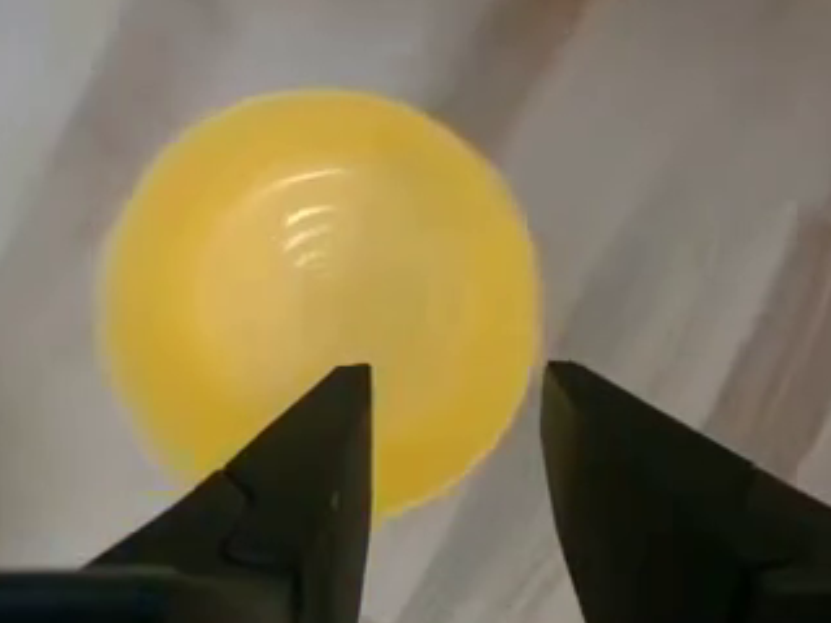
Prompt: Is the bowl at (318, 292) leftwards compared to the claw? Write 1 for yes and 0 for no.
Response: 1

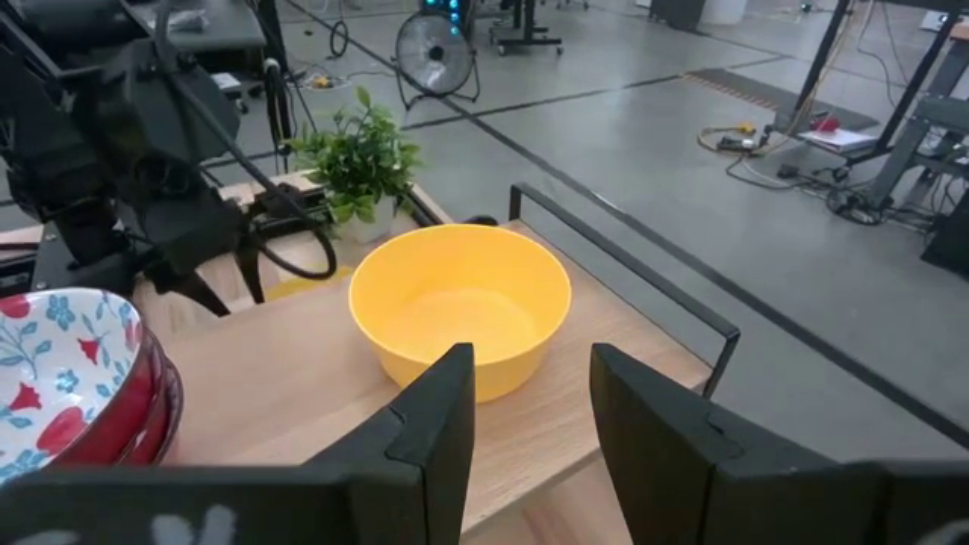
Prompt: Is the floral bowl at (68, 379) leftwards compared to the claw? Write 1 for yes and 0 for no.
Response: 1

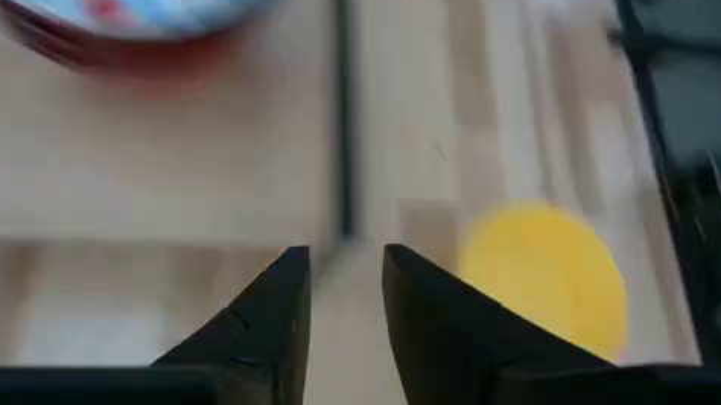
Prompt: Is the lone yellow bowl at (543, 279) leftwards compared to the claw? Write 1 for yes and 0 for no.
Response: 0

